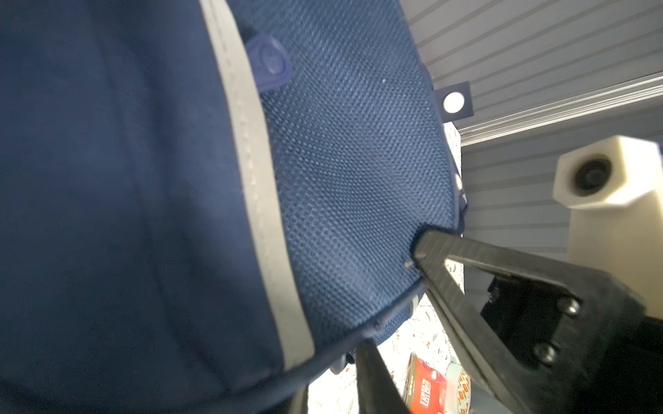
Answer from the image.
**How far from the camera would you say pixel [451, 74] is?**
Roughly 22.3 inches

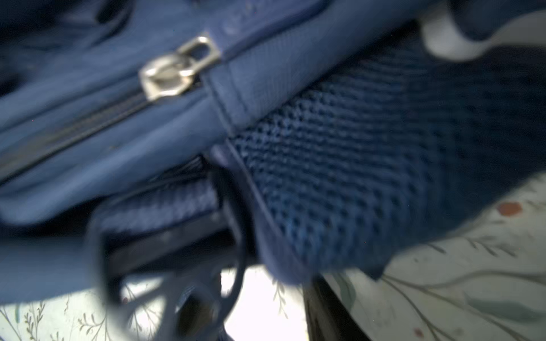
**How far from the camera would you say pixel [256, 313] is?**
Roughly 5.1 inches

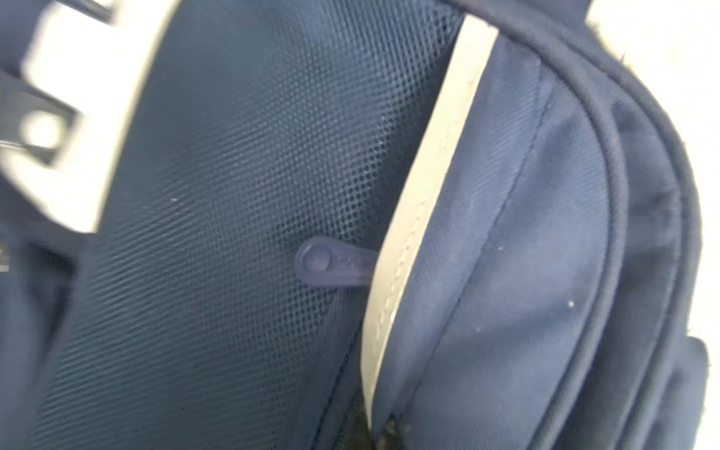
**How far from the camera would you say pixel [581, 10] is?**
Roughly 8.0 inches

